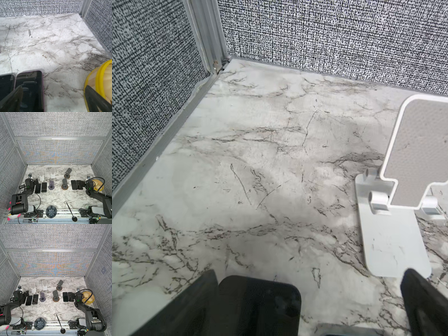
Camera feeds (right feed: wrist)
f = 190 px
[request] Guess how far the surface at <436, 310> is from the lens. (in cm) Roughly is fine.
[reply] 6
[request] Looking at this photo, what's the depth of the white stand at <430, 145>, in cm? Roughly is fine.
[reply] 14
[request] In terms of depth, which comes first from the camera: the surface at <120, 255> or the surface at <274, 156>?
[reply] surface at <120, 255>
